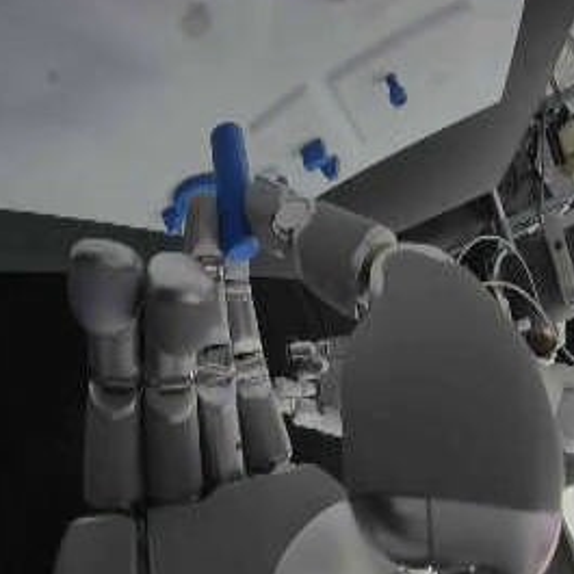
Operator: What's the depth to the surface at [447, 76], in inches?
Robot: 8.1 inches
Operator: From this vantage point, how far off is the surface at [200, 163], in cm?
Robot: 23.2 centimetres
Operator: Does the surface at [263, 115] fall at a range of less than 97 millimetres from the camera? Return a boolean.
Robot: False
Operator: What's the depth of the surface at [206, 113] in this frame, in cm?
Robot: 18.4 centimetres
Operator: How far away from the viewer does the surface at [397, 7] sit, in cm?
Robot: 14.1 centimetres
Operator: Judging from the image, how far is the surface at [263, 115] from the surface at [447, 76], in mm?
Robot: 163 millimetres
